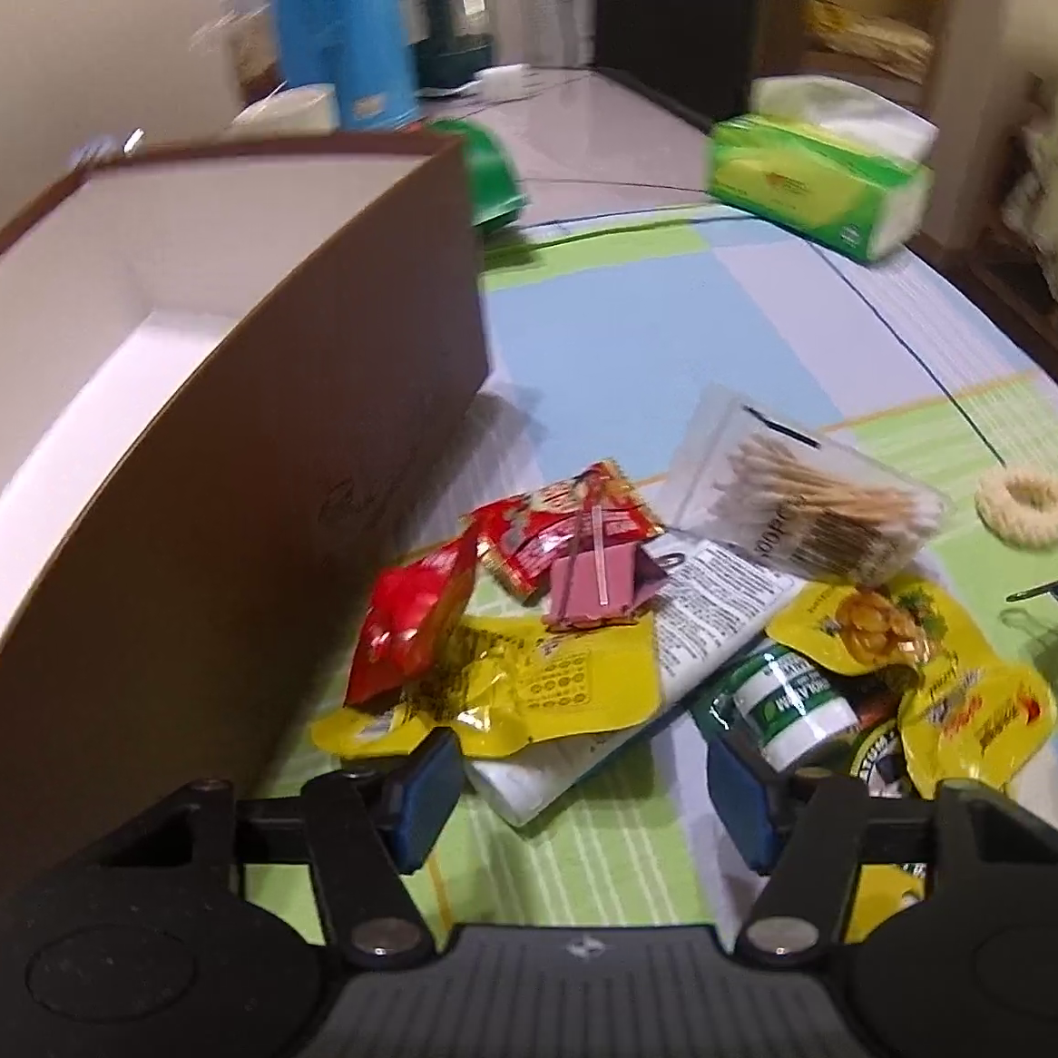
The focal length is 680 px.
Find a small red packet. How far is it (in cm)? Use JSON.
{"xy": [417, 600], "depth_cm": 18.0}
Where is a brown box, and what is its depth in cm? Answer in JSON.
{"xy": [155, 440], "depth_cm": 12.4}
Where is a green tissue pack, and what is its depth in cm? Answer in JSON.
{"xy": [851, 198], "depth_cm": 35.2}
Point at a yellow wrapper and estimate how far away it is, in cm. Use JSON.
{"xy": [508, 681], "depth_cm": 19.1}
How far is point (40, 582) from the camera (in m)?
0.10
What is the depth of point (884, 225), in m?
0.36
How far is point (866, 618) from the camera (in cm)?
21.1
